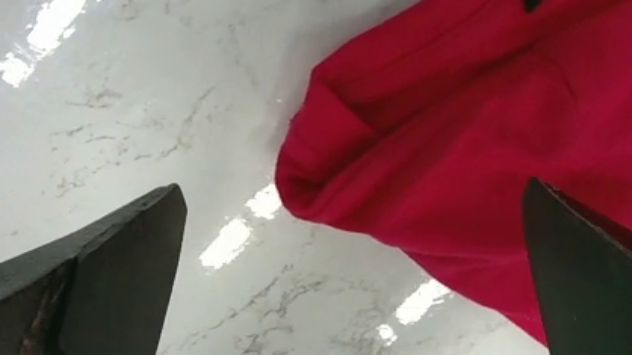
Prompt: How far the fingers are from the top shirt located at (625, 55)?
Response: roughly 11 centimeters

